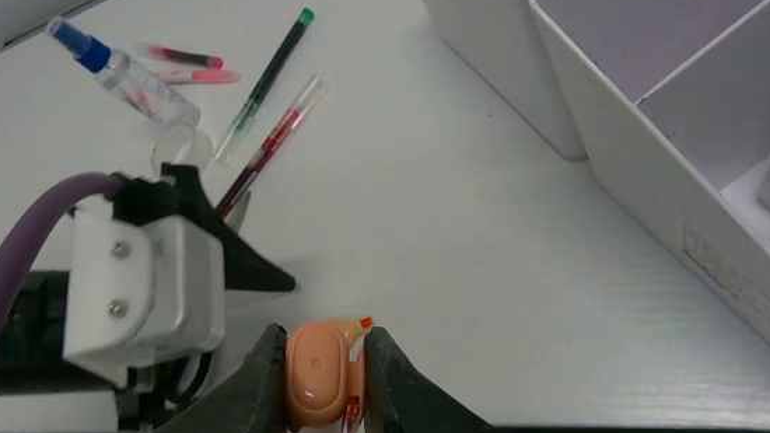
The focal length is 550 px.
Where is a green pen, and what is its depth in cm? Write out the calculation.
Location: (245, 117)
Edges: (218, 162), (310, 9)
Size in pixels = sqrt((310 - 218)^2 + (162 - 9)^2) = 179 px
Real size ≈ 14.0 cm
Distance = focal length * real size / size in pixels = 550 * 14.0 / 179 = 43.0 cm
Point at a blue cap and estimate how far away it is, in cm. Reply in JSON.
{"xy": [93, 53], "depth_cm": 39.2}
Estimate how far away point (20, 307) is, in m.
0.224
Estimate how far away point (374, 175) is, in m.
0.352
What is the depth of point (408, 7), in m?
0.388
